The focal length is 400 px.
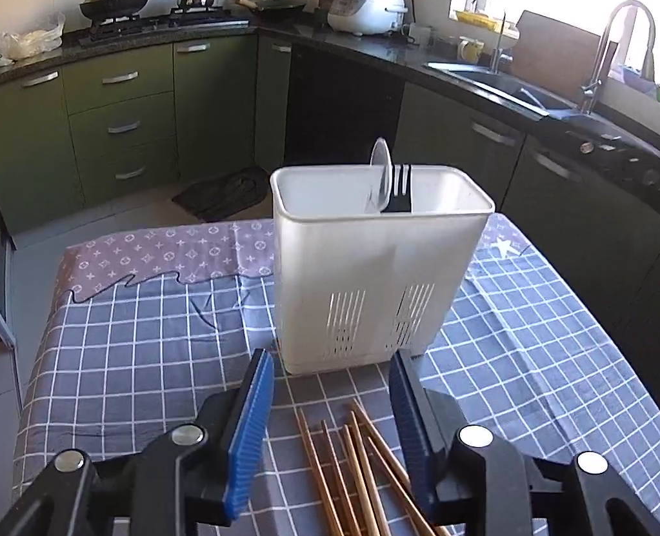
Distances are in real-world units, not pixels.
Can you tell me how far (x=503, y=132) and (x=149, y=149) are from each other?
1423 millimetres

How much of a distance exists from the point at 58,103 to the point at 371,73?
46.39 inches

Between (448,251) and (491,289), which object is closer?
(448,251)

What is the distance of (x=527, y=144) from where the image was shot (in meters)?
0.800

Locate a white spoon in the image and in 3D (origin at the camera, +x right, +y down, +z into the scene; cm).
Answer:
(380, 171), at (3.5, -6.8, 27.3)

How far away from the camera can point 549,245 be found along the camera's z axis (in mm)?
844

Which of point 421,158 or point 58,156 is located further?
point 58,156

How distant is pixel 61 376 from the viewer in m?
0.280

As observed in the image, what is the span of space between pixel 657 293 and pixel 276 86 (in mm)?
1548

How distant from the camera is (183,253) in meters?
0.424

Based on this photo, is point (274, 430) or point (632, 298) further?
point (632, 298)

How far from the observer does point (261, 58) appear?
1566mm

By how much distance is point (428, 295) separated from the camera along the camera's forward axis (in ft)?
0.938

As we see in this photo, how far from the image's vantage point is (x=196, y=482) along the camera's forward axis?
0.210 feet

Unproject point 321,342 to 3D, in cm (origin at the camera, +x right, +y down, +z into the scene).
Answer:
(-0.6, 5.6, 29.5)

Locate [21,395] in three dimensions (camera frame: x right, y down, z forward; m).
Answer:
(-0.955, 0.397, 0.909)

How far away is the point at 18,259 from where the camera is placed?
1336 mm

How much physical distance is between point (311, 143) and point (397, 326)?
134.2 centimetres

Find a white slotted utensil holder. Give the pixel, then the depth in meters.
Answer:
(379, 262), 0.249 meters
